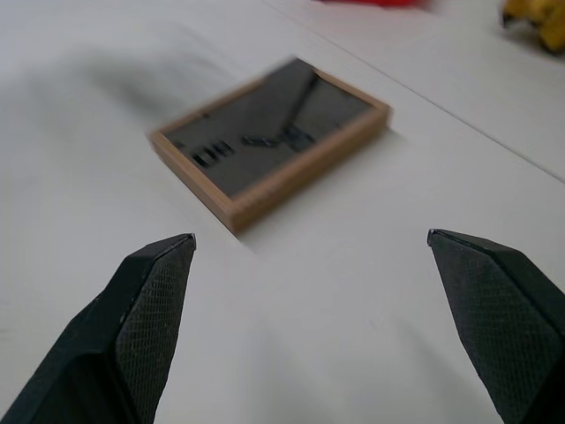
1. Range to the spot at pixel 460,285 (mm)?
87 millimeters
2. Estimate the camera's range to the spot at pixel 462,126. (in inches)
11.3 inches
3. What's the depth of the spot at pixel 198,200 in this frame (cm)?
25.2 centimeters
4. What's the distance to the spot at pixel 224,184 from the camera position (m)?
0.225 meters
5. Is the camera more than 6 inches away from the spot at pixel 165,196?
yes
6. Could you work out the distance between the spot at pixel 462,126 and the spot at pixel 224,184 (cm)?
20.3 centimeters
